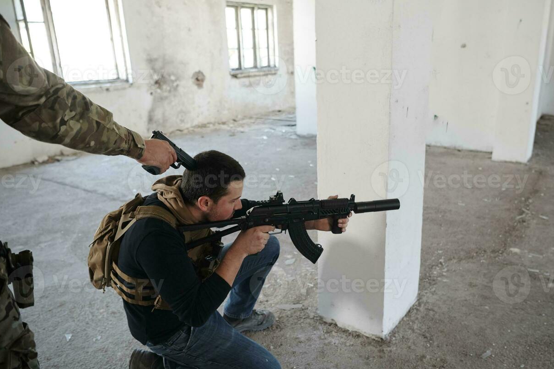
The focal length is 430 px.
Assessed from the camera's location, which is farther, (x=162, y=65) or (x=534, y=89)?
(x=162, y=65)

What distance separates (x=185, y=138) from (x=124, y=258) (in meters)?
5.50

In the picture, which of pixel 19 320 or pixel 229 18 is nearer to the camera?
pixel 19 320

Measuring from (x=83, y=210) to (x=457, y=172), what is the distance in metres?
3.68

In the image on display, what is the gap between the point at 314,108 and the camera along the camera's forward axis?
657cm

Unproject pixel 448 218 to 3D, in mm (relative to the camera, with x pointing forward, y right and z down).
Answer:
(3304, 1354, 267)

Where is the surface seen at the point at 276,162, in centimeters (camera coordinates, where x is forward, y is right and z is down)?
(514, -1, -27)

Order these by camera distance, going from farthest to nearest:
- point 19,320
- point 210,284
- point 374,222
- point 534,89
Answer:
1. point 534,89
2. point 374,222
3. point 210,284
4. point 19,320

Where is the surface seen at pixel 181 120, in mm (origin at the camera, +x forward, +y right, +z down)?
(7272, -1579, -1058)

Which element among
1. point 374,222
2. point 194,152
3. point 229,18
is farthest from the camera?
point 229,18

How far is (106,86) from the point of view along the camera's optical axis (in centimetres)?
603

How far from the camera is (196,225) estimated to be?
4.59 ft

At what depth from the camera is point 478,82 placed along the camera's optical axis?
5.04 metres

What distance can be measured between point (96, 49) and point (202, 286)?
5.78 m

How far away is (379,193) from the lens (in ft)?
5.54

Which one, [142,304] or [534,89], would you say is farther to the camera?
[534,89]

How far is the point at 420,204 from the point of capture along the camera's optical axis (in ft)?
6.41

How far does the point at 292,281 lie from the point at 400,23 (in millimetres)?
1535

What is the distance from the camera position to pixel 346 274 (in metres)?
1.90

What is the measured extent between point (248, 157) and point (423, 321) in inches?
146

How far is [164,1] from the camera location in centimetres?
661

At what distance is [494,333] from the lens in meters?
1.93

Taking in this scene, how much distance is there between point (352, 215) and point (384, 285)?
0.35 meters
